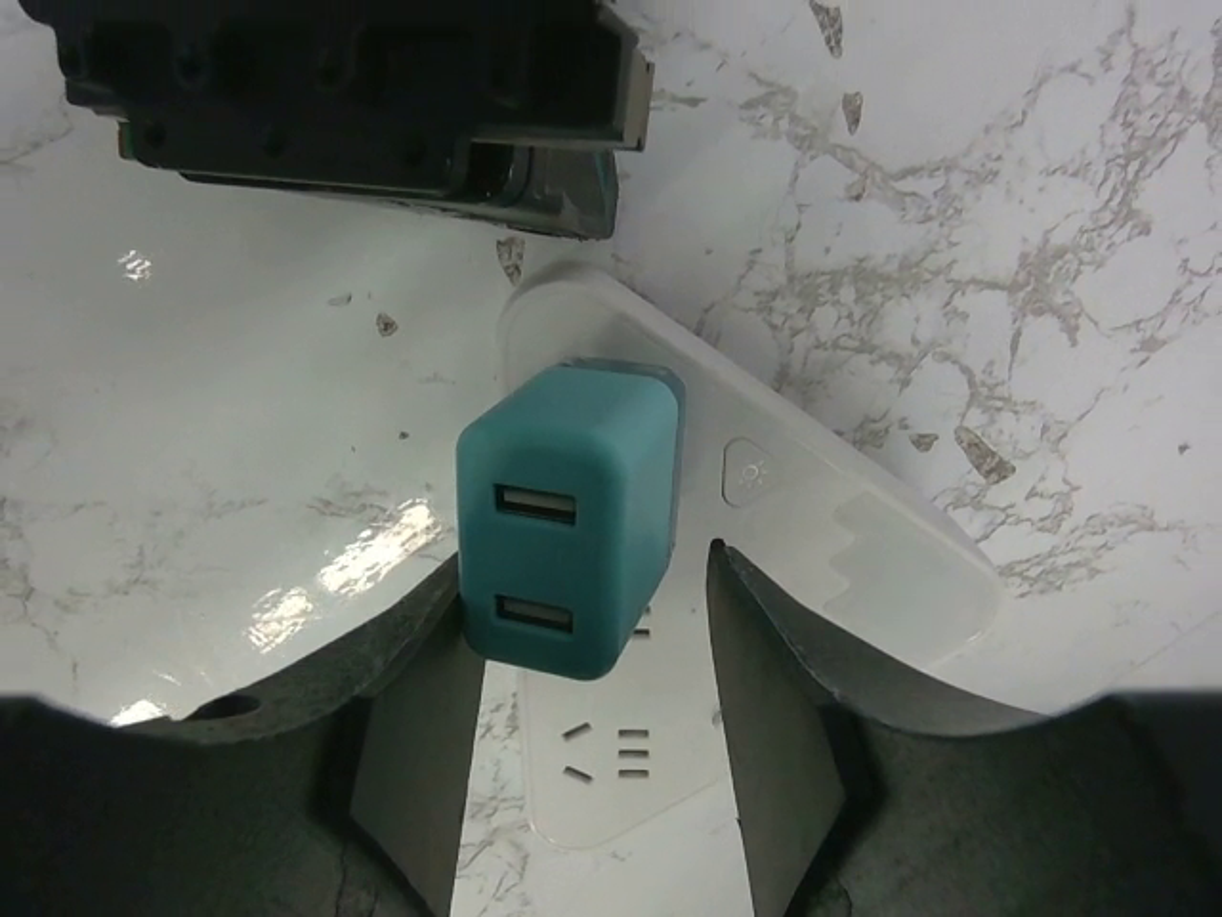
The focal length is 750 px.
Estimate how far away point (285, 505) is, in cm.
18.6
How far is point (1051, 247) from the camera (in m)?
0.20
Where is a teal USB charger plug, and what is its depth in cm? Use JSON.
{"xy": [569, 467], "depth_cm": 10.7}
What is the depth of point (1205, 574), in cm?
25.3
